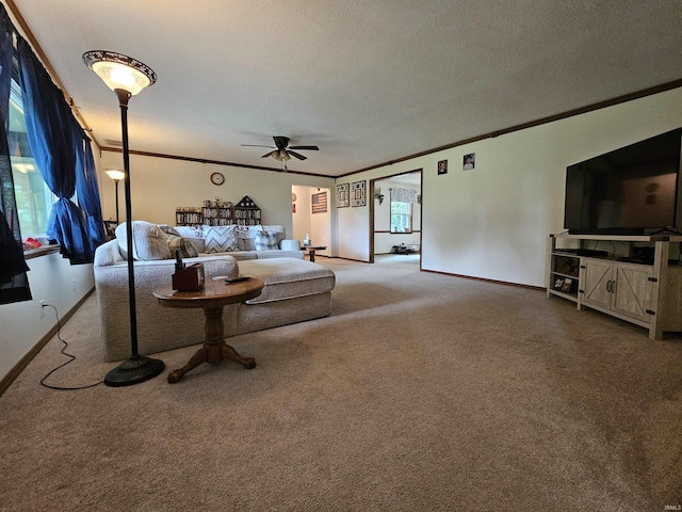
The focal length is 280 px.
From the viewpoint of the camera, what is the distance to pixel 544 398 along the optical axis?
1458 millimetres

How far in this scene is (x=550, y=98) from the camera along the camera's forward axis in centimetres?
309

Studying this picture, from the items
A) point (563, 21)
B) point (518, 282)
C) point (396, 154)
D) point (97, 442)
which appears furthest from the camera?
point (396, 154)

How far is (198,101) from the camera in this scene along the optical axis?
3.18m

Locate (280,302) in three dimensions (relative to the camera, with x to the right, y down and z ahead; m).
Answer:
(-0.53, 0.40, 2.48)

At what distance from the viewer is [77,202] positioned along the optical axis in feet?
11.2

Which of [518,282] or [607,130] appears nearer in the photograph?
[607,130]

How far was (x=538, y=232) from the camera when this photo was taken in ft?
12.6

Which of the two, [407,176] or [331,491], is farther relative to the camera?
[407,176]

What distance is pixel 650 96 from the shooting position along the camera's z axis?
9.45ft

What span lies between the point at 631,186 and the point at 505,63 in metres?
1.56

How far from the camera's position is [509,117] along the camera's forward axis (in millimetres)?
3662

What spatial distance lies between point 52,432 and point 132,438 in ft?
1.21

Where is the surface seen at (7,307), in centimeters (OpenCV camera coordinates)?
(-193, 30, 166)

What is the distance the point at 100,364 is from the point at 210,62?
2.46 m

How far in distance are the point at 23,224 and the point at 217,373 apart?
2196 mm

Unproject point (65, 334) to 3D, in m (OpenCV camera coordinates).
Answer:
(-2.28, 0.65, 2.36)

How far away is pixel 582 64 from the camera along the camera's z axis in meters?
2.45

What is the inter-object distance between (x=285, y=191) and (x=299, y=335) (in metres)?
5.18

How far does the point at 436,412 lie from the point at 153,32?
305cm

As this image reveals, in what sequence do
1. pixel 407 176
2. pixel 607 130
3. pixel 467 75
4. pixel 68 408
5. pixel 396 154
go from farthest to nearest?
pixel 407 176, pixel 396 154, pixel 607 130, pixel 467 75, pixel 68 408

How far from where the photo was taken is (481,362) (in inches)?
72.7

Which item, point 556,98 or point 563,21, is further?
point 556,98
